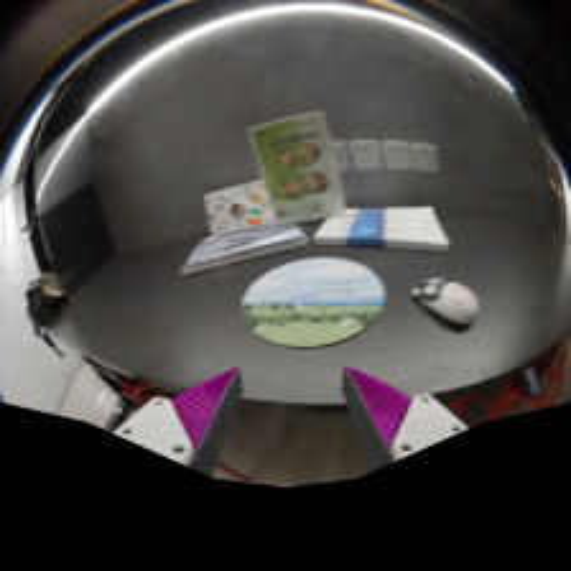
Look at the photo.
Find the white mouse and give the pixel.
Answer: x=449, y=302
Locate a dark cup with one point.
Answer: This image doesn't seem to have a dark cup in it.
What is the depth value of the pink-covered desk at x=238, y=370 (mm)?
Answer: I can't find the pink-covered desk in this picture.
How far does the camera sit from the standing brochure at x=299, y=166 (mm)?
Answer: The camera is 550 mm from the standing brochure at x=299, y=166.
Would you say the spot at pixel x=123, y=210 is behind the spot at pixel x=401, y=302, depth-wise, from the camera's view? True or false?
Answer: True.
